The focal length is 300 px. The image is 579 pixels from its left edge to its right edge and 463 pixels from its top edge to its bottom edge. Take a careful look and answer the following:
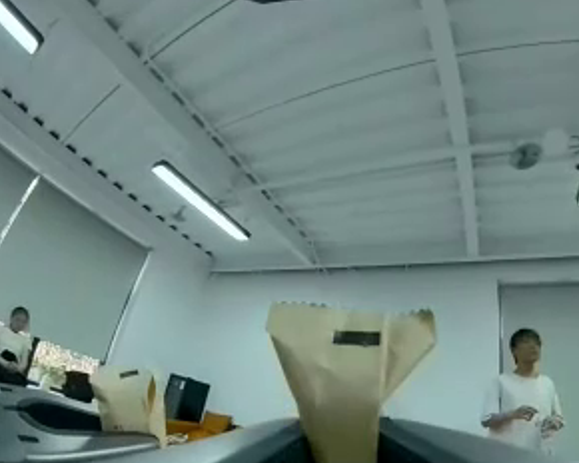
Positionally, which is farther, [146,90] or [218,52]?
[146,90]

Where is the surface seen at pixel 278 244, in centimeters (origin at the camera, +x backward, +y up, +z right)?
(-371.9, -15.7, -13.7)

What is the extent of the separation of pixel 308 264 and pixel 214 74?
88.35 inches

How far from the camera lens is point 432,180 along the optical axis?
214.5 cm

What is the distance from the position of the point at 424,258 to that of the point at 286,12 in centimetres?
237.4

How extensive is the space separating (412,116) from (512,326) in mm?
2087

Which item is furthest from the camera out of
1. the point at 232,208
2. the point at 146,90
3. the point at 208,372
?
the point at 208,372

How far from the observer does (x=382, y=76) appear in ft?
5.31

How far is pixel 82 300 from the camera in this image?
3267 mm

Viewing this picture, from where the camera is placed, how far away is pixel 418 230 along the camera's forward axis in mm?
2724

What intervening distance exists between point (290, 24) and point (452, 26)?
0.84 meters

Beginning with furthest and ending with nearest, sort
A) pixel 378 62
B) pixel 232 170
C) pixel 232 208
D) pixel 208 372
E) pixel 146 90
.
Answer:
1. pixel 208 372
2. pixel 232 208
3. pixel 232 170
4. pixel 146 90
5. pixel 378 62

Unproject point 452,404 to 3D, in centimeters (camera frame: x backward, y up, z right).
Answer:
(-204.3, -146.0, 134.2)

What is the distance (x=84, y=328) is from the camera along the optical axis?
3.22 metres

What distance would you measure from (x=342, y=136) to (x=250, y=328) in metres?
2.60

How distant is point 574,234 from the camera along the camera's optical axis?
2.02 meters

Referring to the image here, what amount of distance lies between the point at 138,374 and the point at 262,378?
338.5cm

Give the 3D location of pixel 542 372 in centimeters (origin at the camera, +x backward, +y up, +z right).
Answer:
(-184.5, -118.9, 214.5)

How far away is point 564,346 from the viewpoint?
72.55 inches

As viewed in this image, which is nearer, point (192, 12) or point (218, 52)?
point (192, 12)

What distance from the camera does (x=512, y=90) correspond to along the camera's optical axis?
136.5cm

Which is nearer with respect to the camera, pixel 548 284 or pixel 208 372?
pixel 548 284

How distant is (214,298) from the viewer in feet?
14.13
